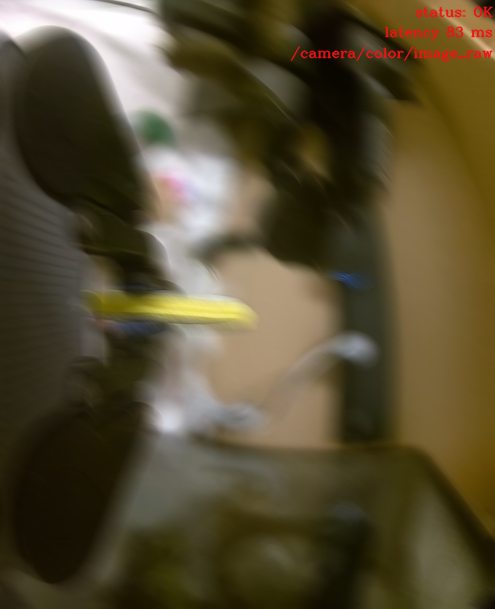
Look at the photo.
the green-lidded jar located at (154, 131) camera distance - 13.9 inches
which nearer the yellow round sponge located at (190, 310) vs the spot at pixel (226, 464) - the yellow round sponge located at (190, 310)
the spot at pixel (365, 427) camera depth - 14.5 inches
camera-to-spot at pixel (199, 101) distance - 16.4 inches
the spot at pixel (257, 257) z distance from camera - 19.0 inches
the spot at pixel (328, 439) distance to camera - 15.7 inches
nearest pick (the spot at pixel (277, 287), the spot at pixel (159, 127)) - the spot at pixel (159, 127)
